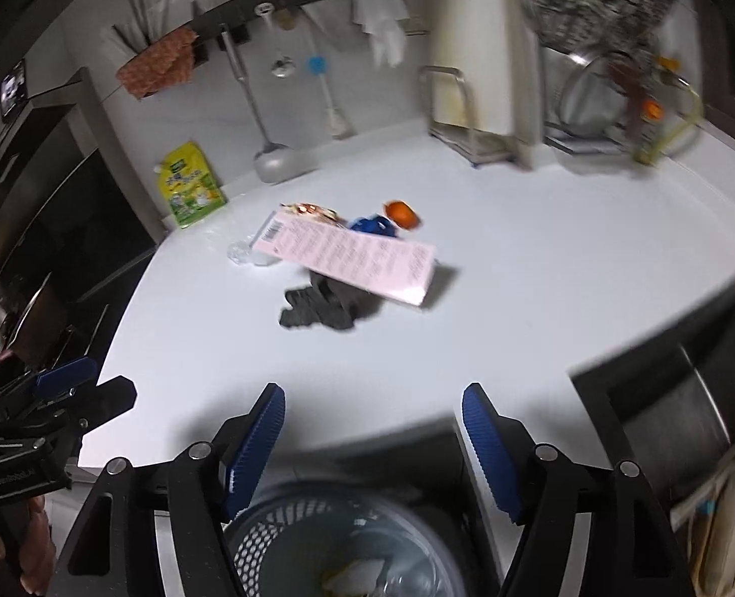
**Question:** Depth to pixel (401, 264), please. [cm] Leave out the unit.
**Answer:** 27

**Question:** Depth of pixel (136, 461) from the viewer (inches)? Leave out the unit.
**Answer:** 9

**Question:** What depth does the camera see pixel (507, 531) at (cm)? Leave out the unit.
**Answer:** 13

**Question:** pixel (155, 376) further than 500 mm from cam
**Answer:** no

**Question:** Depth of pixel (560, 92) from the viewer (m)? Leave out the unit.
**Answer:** 0.29

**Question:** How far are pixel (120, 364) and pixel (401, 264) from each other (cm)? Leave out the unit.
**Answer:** 42

